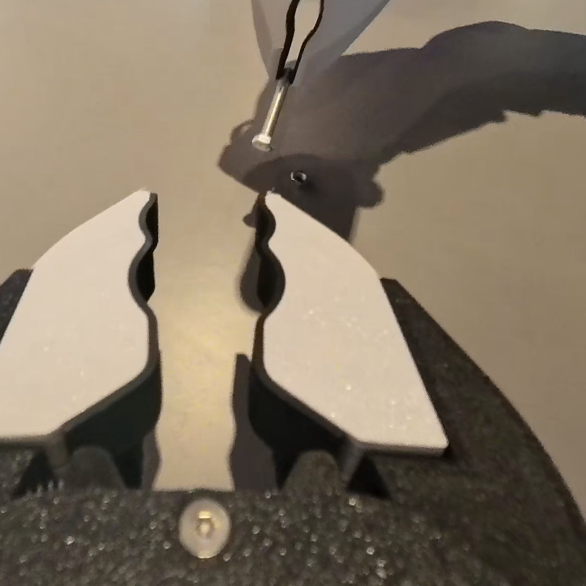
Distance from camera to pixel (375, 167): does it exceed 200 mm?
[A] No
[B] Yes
[B]

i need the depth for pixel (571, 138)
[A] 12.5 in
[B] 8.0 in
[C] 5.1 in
[A]

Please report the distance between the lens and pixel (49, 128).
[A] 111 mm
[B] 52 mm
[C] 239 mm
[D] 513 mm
[C]

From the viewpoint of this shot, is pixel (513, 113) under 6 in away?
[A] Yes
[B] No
[B]

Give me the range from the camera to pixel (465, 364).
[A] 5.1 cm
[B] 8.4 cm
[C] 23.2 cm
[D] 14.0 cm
[B]

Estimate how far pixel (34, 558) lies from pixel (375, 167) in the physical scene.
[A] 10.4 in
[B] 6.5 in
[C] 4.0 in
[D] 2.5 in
[A]

